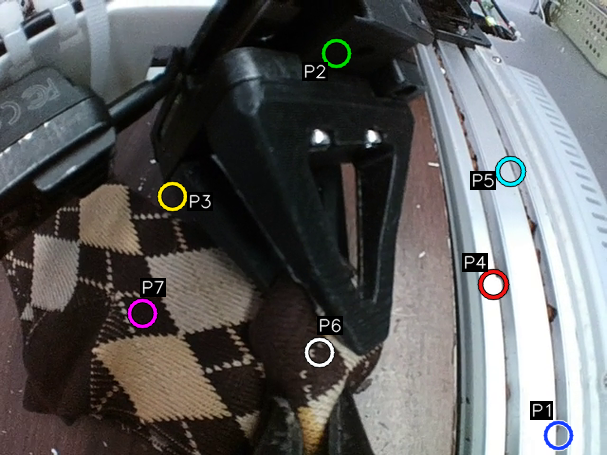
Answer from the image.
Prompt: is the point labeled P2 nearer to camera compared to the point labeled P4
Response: Yes

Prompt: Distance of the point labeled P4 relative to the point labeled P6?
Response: 9.4 cm

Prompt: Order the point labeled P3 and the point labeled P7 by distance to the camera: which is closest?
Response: The point labeled P7

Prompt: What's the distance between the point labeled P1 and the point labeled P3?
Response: 21.2 cm

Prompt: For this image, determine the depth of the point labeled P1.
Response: 9.2 cm

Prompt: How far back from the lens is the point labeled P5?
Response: 16.6 cm

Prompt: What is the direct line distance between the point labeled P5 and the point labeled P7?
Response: 20.5 cm

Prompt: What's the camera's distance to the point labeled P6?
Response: 8.1 cm

